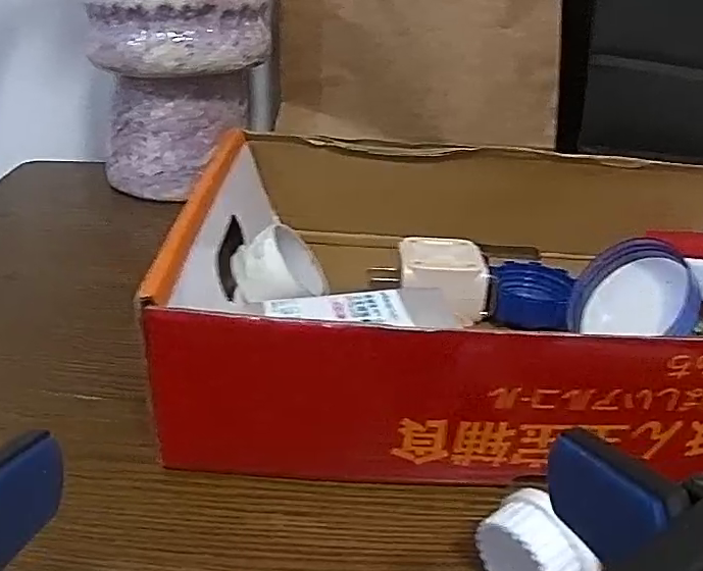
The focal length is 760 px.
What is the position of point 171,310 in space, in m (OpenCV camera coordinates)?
(-0.058, 0.008, 0.241)

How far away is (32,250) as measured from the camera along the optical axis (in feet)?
1.446

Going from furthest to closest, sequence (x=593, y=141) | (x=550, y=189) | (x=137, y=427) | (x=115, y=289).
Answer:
(x=593, y=141), (x=550, y=189), (x=115, y=289), (x=137, y=427)

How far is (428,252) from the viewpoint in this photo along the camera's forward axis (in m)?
0.386

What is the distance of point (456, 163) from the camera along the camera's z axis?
45.1 centimetres

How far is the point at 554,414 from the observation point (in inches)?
10.12

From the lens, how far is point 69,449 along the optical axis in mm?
279

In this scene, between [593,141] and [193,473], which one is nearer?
[193,473]

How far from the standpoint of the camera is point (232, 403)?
0.256 m

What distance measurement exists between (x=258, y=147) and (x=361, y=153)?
0.061 meters

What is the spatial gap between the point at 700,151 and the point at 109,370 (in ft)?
1.358

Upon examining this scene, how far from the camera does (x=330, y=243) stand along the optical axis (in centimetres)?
46.5

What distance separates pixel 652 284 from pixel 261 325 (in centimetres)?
21.2

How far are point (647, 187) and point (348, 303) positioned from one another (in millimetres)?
248

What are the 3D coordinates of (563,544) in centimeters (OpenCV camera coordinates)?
(6.1, 7.4, 20.4)

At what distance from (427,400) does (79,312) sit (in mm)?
207

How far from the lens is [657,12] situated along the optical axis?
1.505ft

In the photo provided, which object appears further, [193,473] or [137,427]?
[137,427]

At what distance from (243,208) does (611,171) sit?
227 millimetres

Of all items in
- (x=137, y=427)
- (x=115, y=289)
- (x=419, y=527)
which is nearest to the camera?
(x=419, y=527)

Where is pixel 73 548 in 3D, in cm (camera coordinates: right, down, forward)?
(-9.1, 8.9, 23.2)

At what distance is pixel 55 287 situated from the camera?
399 mm

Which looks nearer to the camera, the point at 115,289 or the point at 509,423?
the point at 509,423
